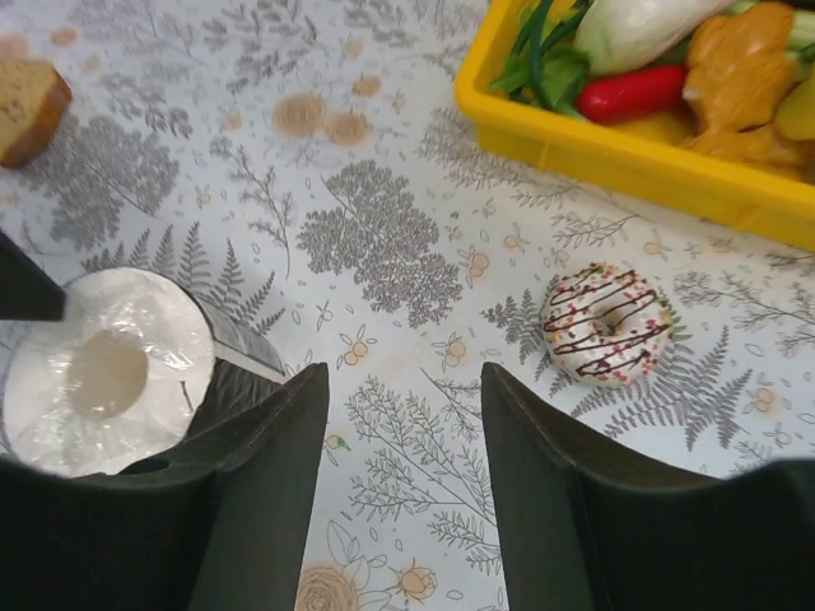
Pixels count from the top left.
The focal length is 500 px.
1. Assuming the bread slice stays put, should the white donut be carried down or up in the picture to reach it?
up
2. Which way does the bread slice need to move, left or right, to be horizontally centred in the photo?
right
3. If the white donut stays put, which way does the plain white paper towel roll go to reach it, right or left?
right
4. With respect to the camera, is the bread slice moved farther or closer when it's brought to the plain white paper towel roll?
closer
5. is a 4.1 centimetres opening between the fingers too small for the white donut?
yes
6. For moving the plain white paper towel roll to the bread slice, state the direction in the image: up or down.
up
